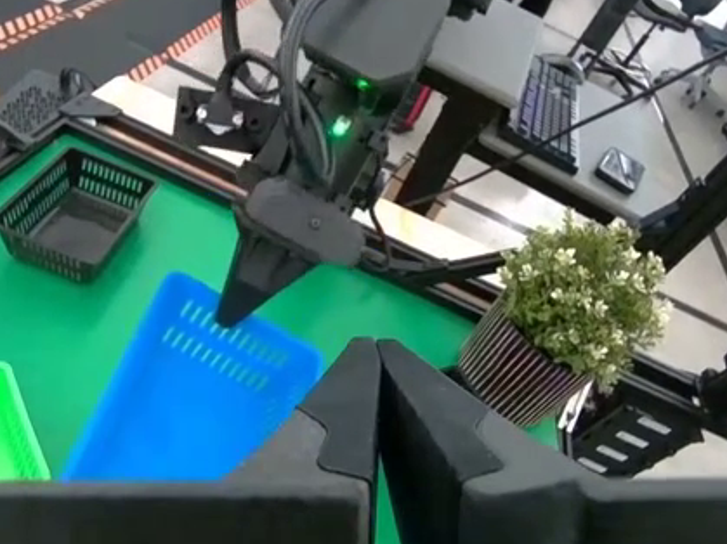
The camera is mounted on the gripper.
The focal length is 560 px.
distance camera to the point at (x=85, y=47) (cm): 231
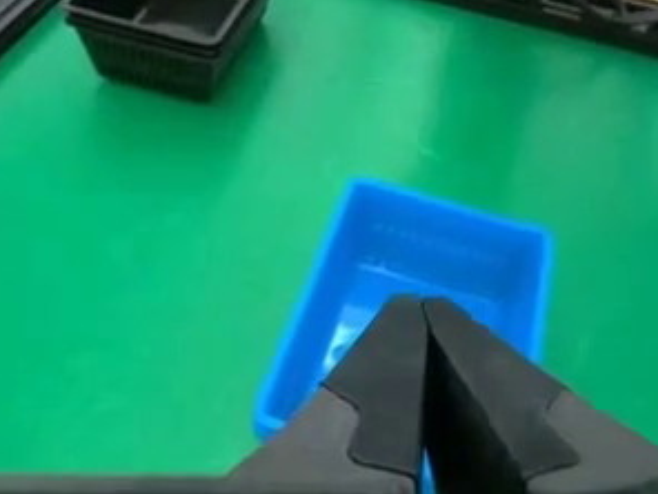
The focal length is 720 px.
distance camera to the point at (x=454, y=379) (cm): 8
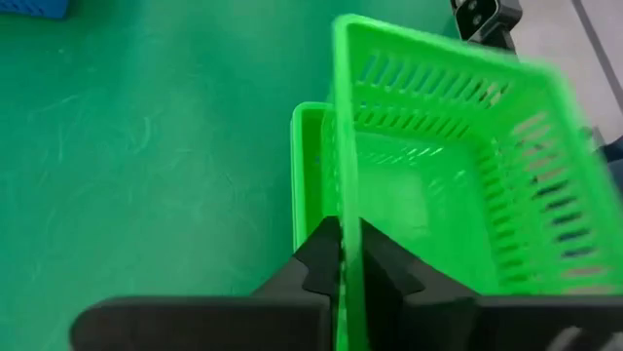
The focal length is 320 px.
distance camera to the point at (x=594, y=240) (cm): 14
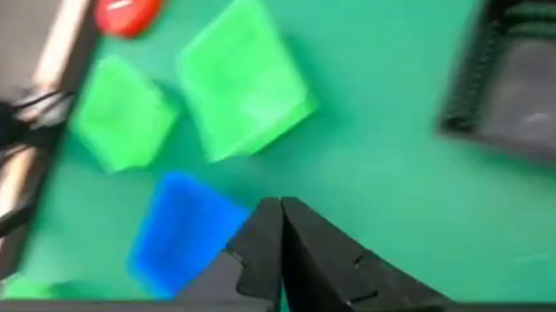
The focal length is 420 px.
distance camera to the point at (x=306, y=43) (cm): 45
